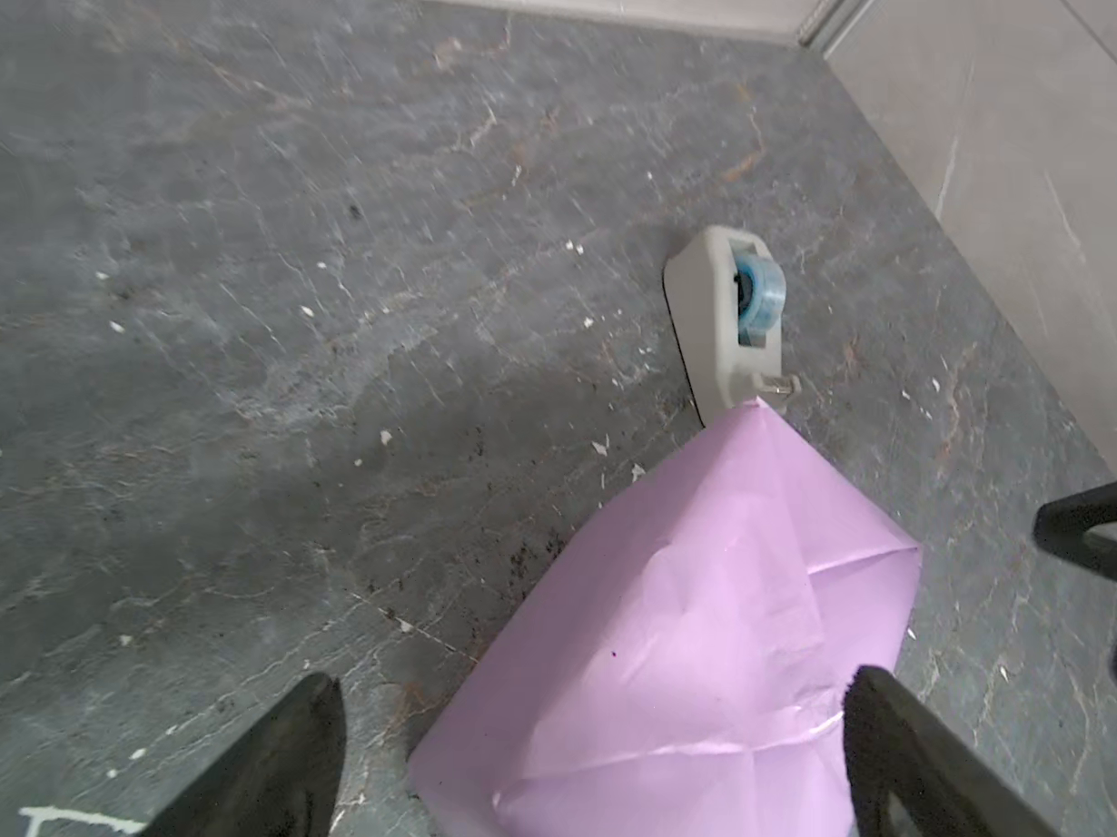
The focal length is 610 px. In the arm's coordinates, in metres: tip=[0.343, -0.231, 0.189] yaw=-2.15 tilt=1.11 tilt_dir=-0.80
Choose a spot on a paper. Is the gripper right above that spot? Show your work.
Paper: pixel (630, 763)
Spot straight below the gripper: (491, 746)
Offset right in the image ≈ 0.028 m
Offset up in the image ≈ -0.003 m
Image right, in the arm's axes = (cos(yaw), sin(yaw)) = (cos(-2.15), sin(-2.15)) = (-0.547, -0.837)
Image up, in the arm's axes = (-sin(yaw), cos(yaw)) = (0.837, -0.547)
Move = offset right * image right + offset up * image up = 0.028 * (-0.547, -0.837) + (-0.003) * (0.837, -0.547) = (-0.018, -0.022) m
Goal = tip + move = (0.343, -0.231) + (-0.018, -0.022) = (0.325, -0.253) m
Distance to move = sqrt((-0.018)^2 + (-0.022)^2) = 0.028 m
Lined up (within 0.02 m)? 0.028 >= 0.02, so no
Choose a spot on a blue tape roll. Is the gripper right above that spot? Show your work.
Blue tape roll: pixel (764, 293)
Spot straight below the gripper: (491, 746)
Offset right in the image ≈ 0.162 m
Offset up in the image ≈ 0.223 m
Image right, in the arm's axes = (cos(yaw), sin(yaw)) = (cos(-2.15), sin(-2.15)) = (-0.547, -0.837)
Image up, in the arm's axes = (-sin(yaw), cos(yaw)) = (0.837, -0.547)
Move = offset right * image right + offset up * image up = 0.162 * (-0.547, -0.837) + 0.223 * (0.837, -0.547) = (0.098, -0.258) m
Goal = tip + move = (0.343, -0.231) + (0.098, -0.258) = (0.441, -0.489) m
Distance to move = sqrt(0.098^2 + (-0.258)^2) = 0.276 m
Lined up (within 0.02 m)? 0.276 >= 0.02, so no
